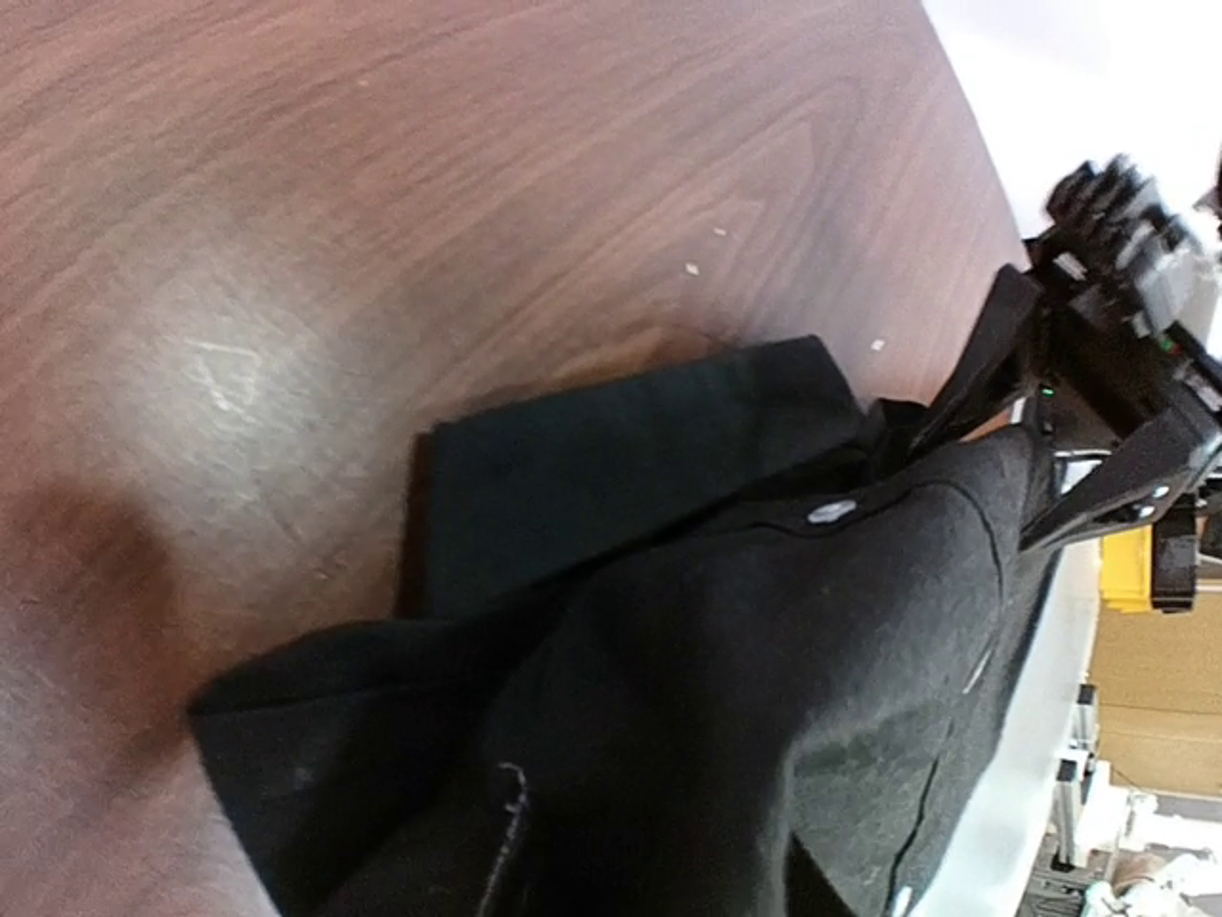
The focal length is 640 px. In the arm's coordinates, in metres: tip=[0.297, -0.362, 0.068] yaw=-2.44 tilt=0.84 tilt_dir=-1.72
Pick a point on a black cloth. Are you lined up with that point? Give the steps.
Black cloth: pixel (764, 669)
Going straight down, the gripper lands at: (466, 722)
Gap right in the image ≈ 0.011 m
Gap up in the image ≈ 0.024 m
Image right, in the arm's axes = (cos(yaw), sin(yaw)) = (cos(-2.44), sin(-2.44)) = (-0.764, -0.645)
Image up, in the arm's axes = (-sin(yaw), cos(yaw)) = (0.645, -0.764)
Move = gap right × image right + gap up × image up = 0.011 × (-0.764, -0.645) + 0.024 × (0.645, -0.764) = (0.007, -0.025) m
New position = tip + move = (0.297, -0.362) + (0.007, -0.025) = (0.304, -0.387) m
Length of the move = √(0.007² + (-0.025)²) = 0.026 m
Lined up (within 0.02 m)? 0.026 ≥ 0.02, so no
